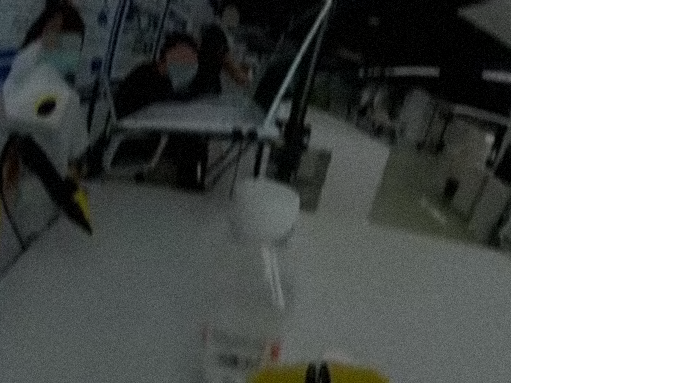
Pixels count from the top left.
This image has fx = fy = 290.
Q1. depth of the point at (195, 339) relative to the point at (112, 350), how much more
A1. The depth gap between the point at (112, 350) and the farther point at (195, 339) is 0.034 m.

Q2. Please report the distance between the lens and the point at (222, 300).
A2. From where the picture was taken, the point at (222, 300) is about 0.149 m away.

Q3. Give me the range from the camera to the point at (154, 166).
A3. Looking through the camera, the point at (154, 166) is about 1.655 m away.

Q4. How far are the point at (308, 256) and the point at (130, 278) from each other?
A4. The vector from the point at (308, 256) to the point at (130, 278) has a length of 0.253 m.

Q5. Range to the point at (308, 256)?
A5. The point at (308, 256) is at a depth of 0.421 m.

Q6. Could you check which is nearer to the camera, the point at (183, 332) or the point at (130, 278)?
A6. Of the point at (183, 332) and the point at (130, 278), the lower depth value goes to the point at (183, 332).

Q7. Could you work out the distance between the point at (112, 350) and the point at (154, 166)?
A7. Taking depth into account, the point at (112, 350) and the point at (154, 166) are 1.538 m apart.

